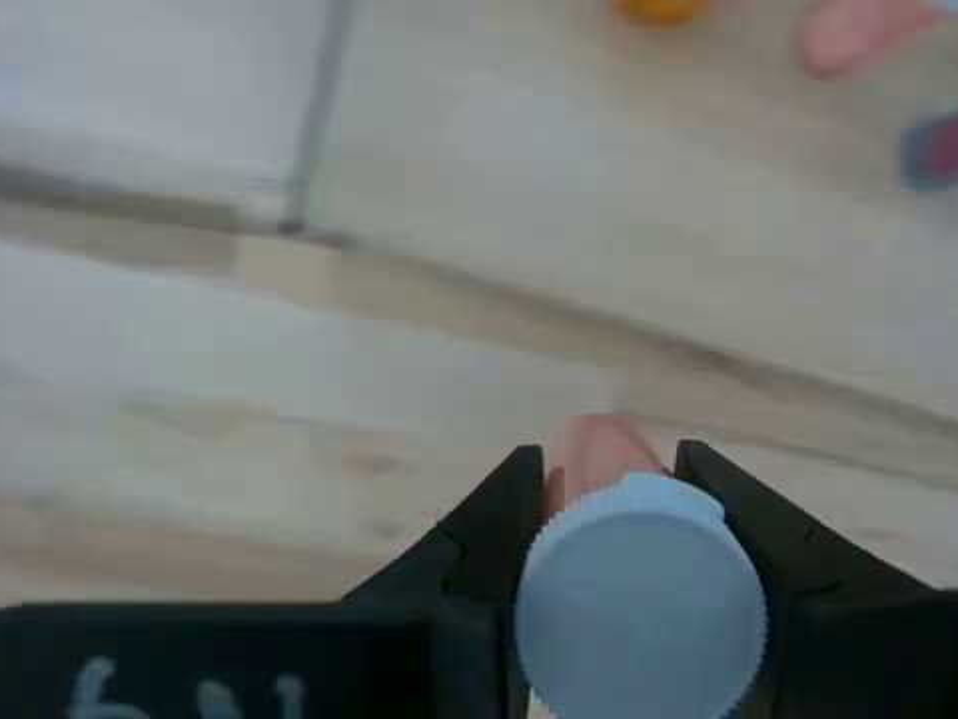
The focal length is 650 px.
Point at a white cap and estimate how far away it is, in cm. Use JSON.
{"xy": [643, 602], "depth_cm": 6.7}
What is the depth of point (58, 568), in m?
0.247
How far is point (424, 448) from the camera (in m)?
0.248
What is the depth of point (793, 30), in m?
0.188
